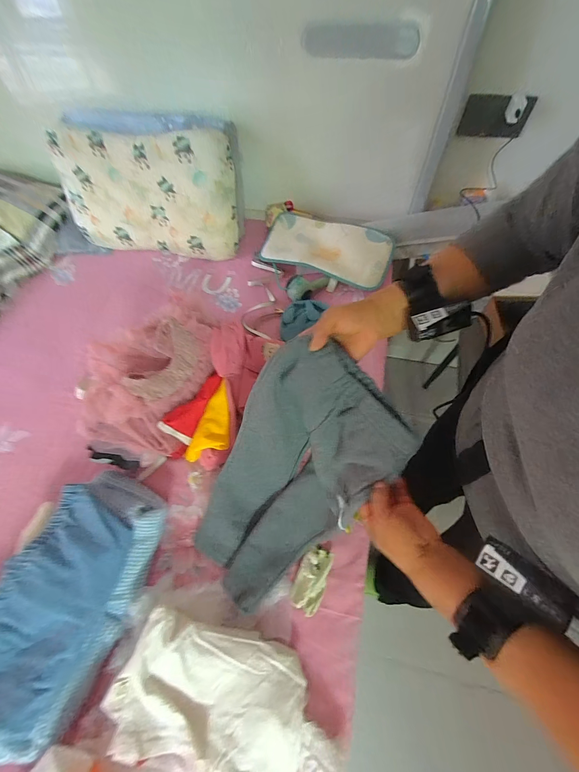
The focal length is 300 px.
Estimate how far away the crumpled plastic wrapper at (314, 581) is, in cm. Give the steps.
Opposite edges: (324, 546), (304, 614)
Actual size ≈ 13.9 cm
Apparent size = √((324 − 304)² + (614 − 546)²) = 71 px
Distance from the camera = focal length × actual size / apparent size = 300 × 13.9 / 71 = 58.7 cm
